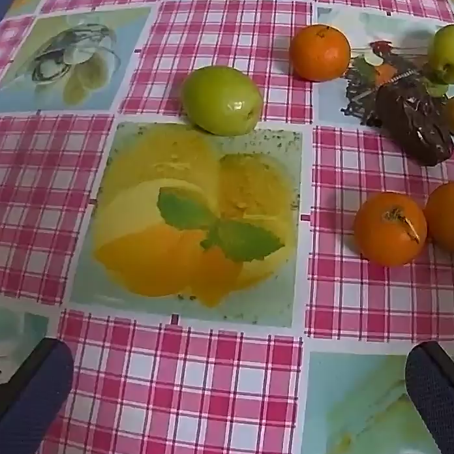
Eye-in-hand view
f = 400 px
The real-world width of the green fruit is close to 2 in.
